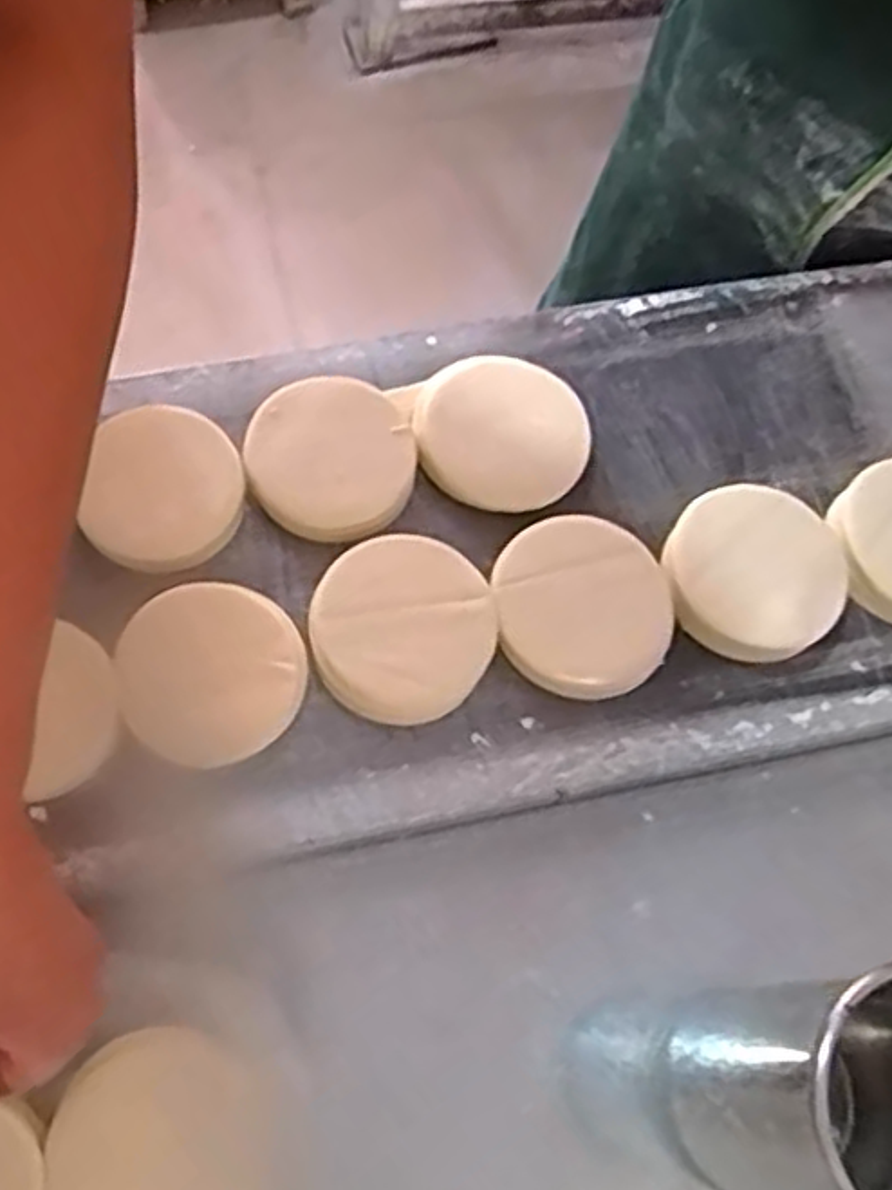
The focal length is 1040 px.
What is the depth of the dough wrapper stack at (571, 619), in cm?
49.6
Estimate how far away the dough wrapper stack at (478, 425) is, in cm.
54.0
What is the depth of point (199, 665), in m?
0.47
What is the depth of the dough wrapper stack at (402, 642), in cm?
49.4
